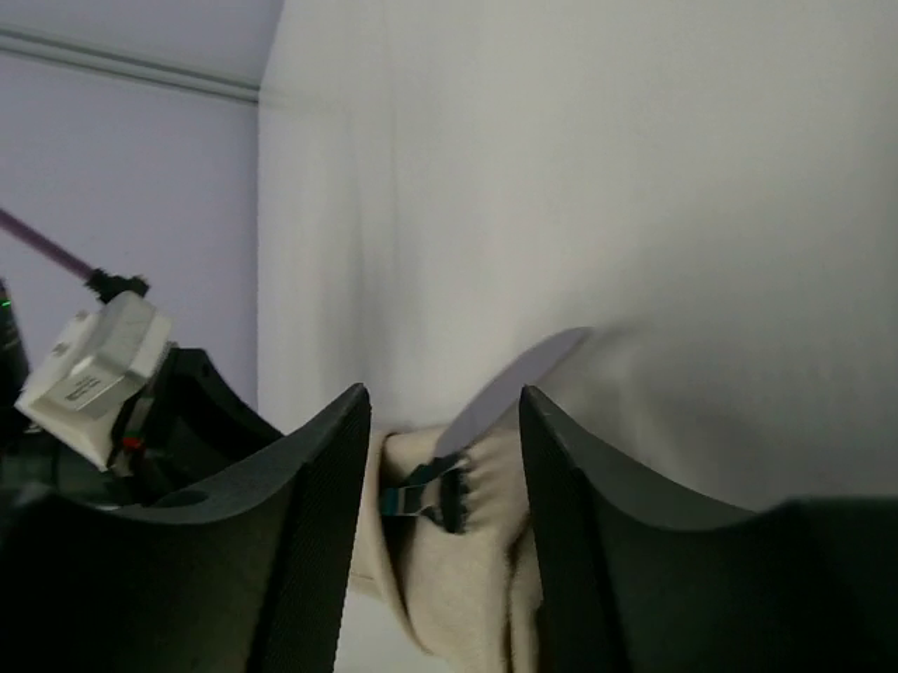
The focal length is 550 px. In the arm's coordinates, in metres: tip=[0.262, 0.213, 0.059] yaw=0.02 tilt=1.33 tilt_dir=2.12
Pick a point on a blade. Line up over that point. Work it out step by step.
Blade: pixel (531, 365)
Going straight down, the gripper lands at: (578, 402)
Offset right in the image ≈ -0.013 m
Offset up in the image ≈ 0.012 m
Image right, in the arm's axes = (cos(yaw), sin(yaw)) = (cos(0.02), sin(0.02)) = (1.000, 0.020)
Image up, in the arm's axes = (-sin(yaw), cos(yaw)) = (-0.020, 1.000)
Move = offset right · image right + offset up · image up = -0.013 · (1.000, 0.020) + 0.012 · (-0.020, 1.000) = (-0.013, 0.012) m
Goal = tip + move = (0.262, 0.213) + (-0.013, 0.012) = (0.249, 0.225) m
Length of the move = √((-0.013)² + 0.012²) = 0.018 m
Already lined up (within 0.02 m)? 0.018 < 0.02, so yes
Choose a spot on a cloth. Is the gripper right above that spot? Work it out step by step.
Cloth: pixel (463, 595)
Going straight down, the gripper lands at: (578, 402)
Offset right in the image ≈ -0.034 m
Offset up in the image ≈ -0.064 m
Image right, in the arm's axes = (cos(yaw), sin(yaw)) = (cos(0.02), sin(0.02)) = (1.000, 0.020)
Image up, in the arm's axes = (-sin(yaw), cos(yaw)) = (-0.020, 1.000)
Move = offset right · image right + offset up · image up = -0.034 · (1.000, 0.020) + (-0.064) · (-0.020, 1.000) = (-0.033, -0.065) m
Goal = tip + move = (0.262, 0.213) + (-0.033, -0.065) = (0.229, 0.148) m
Length of the move = √((-0.033)² + (-0.065)²) = 0.073 m
Lined up (within 0.02 m)? 0.073 ≥ 0.02, so no
